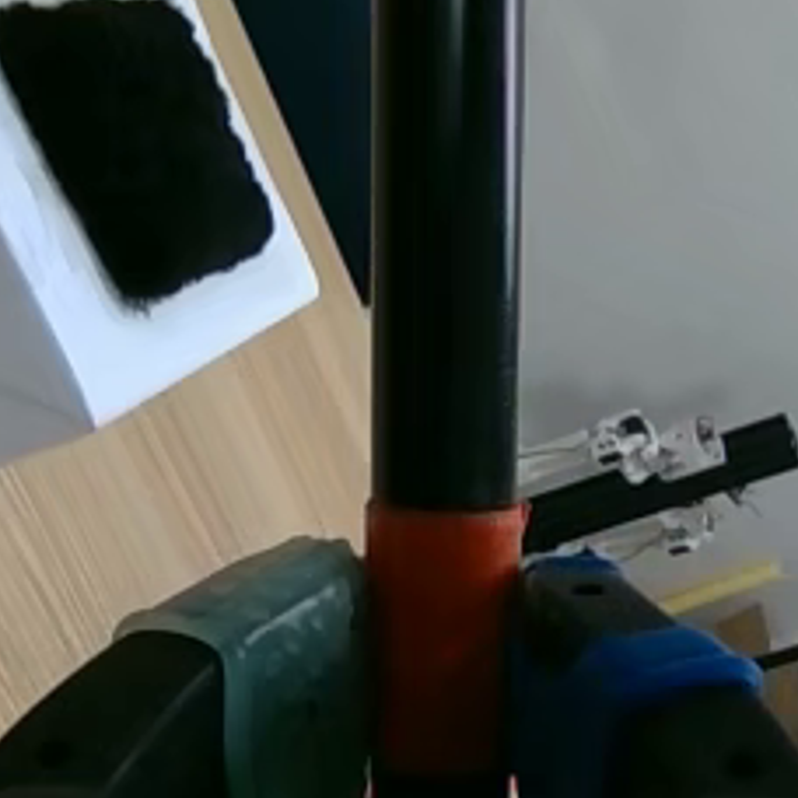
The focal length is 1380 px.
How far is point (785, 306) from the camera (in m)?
1.96
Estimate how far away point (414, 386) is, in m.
0.11
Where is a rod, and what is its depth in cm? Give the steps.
Location: (442, 155)
Edges: (365, 573), (512, 574)
Span in pixels = √((512 − 365)² + (574 − 573)²) = 147 px
Real span ≈ 1.2 cm
Depth = focal length × real span ÷ span in pixels = 1380 × 1.2 ÷ 147 = 11.3 cm
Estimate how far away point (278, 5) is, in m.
0.69
